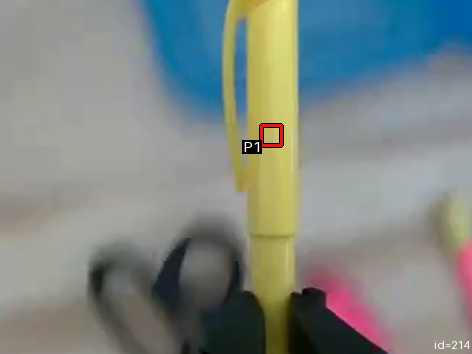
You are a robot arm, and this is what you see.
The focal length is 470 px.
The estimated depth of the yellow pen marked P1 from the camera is 9.4 cm.
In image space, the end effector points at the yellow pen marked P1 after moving up.
